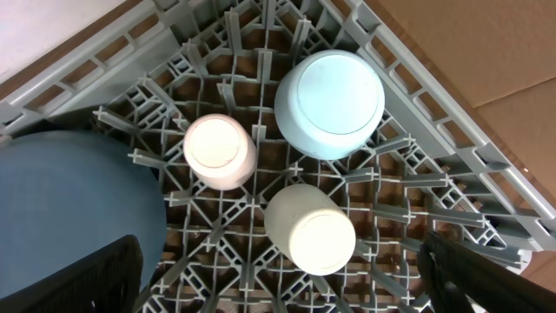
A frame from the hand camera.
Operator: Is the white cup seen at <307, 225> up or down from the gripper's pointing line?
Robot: down
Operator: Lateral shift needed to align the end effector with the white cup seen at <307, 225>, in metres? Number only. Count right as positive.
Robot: 0.025
